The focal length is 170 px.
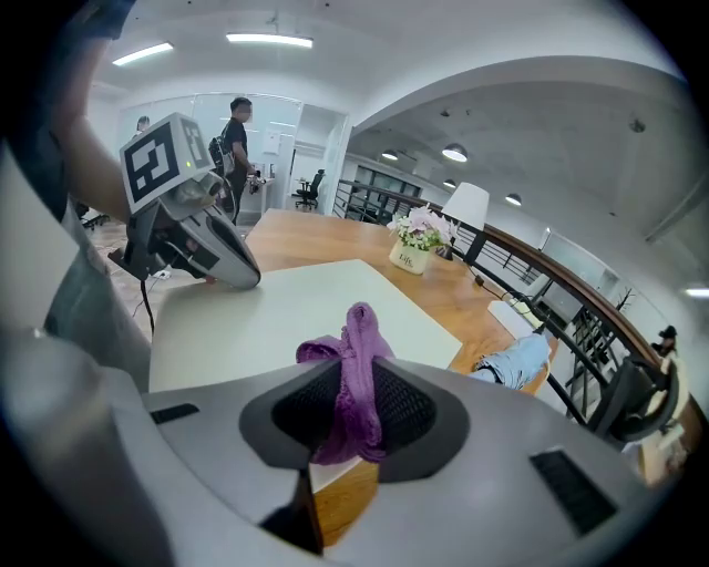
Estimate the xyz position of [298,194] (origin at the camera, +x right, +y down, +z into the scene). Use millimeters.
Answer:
(-1651, -2390, 4285)

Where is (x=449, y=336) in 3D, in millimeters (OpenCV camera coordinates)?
(131, 81, 215)

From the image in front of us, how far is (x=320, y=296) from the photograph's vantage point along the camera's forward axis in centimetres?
21.8

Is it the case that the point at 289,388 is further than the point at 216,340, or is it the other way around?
the point at 216,340

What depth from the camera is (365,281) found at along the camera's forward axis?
275 millimetres

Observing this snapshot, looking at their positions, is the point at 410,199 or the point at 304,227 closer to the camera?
the point at 304,227

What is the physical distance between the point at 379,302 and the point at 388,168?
6.363 metres

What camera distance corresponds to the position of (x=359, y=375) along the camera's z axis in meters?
0.098

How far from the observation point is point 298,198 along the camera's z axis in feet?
14.661

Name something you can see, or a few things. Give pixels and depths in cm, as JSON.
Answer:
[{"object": "board", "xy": [277, 316], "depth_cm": 17.1}, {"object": "cloth", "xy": [353, 377], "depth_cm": 9.8}]

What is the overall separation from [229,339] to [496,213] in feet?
21.789

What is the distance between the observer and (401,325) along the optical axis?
0.211 m

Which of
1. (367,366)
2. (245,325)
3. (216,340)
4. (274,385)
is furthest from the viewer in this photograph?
(245,325)

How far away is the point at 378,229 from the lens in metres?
0.865

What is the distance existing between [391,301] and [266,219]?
60.4 cm

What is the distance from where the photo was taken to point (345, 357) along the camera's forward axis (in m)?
0.104

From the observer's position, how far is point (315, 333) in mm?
166

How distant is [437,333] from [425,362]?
58 mm
